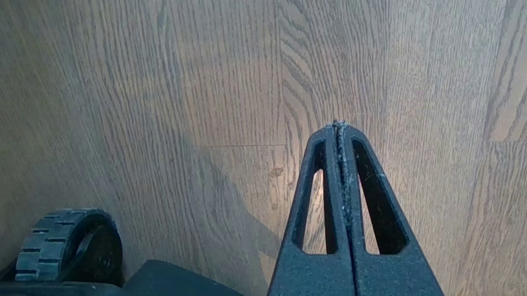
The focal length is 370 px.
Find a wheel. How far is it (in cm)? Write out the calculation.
Location: (71, 247)
Edges: (23, 244), (121, 246)
Size in the image = √((121 − 23)² + (246 − 244)²) = 98 px
Physical size ≈ 11.8 cm
Distance = focal length × physical size / size in the image = 370 × 11.8 / 98 = 44.6 cm
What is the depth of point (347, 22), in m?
0.412
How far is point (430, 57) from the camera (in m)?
0.426
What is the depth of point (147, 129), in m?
0.472
